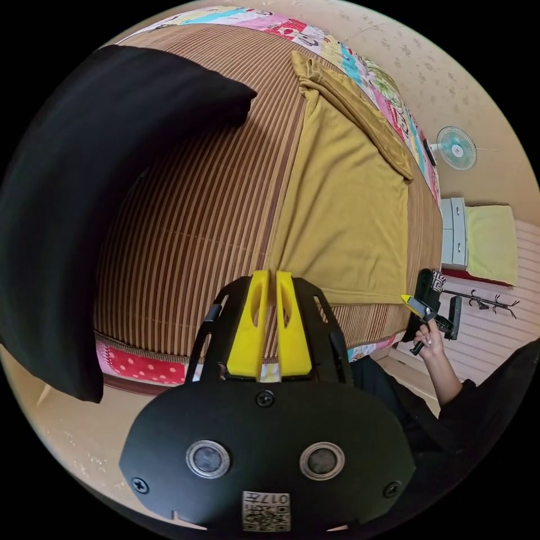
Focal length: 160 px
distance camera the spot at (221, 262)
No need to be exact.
Approx. 16cm
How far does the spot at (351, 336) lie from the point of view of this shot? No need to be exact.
Approx. 28cm
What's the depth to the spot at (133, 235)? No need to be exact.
Approx. 12cm
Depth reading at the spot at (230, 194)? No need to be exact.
Approx. 15cm
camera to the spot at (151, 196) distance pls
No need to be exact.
Approx. 12cm
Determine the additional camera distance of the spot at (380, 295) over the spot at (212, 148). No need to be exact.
Approx. 17cm
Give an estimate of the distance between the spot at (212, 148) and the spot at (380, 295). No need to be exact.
Approx. 40cm
